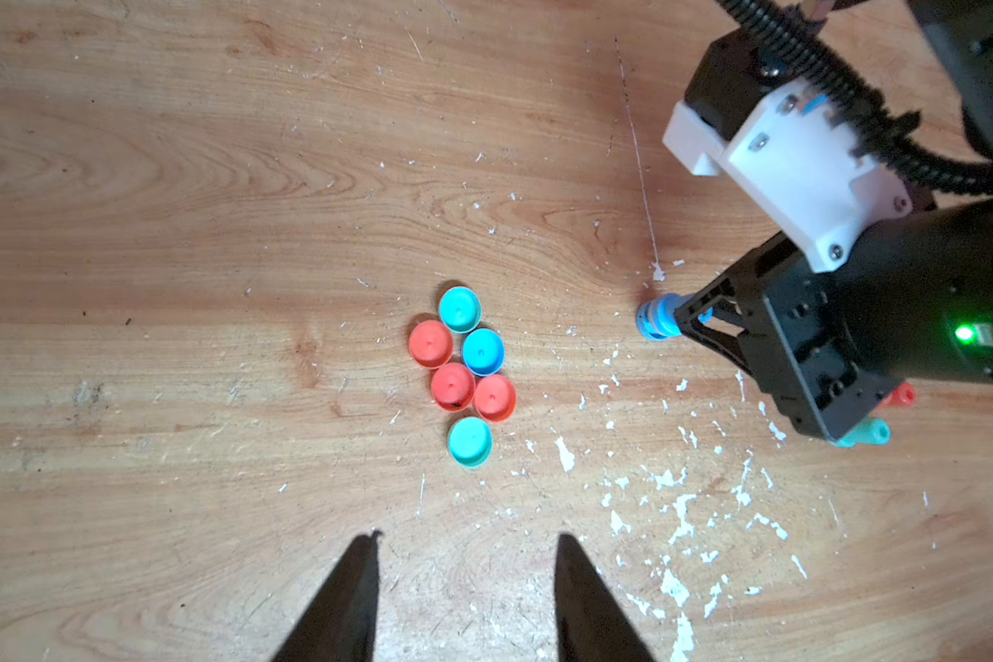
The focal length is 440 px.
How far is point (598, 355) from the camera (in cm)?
29.1
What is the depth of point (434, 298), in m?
0.265
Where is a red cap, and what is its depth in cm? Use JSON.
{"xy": [452, 385], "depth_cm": 25.7}
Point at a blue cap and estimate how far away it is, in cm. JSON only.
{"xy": [461, 305], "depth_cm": 26.5}
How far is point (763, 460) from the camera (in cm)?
31.6
